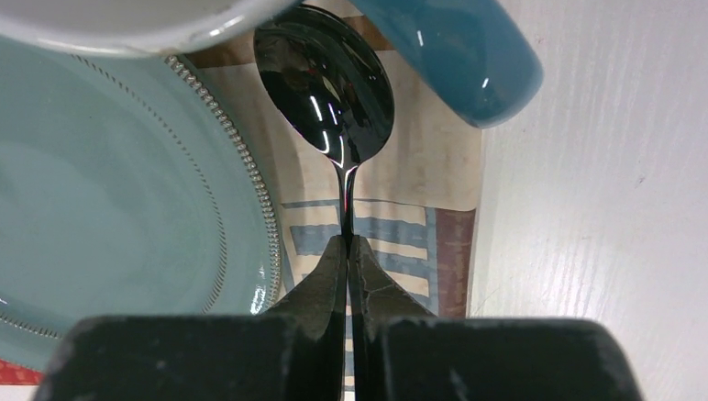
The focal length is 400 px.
With the spot at 103,96 as zero, what's the depth of the spot at 612,297?
5.0 cm.
In terms of depth, which comes first from the camera: the spot at 314,128 or the spot at 610,137?
The spot at 314,128.
Of the spot at 160,146 and the spot at 503,256, which sits deeper in the scene?
The spot at 503,256.
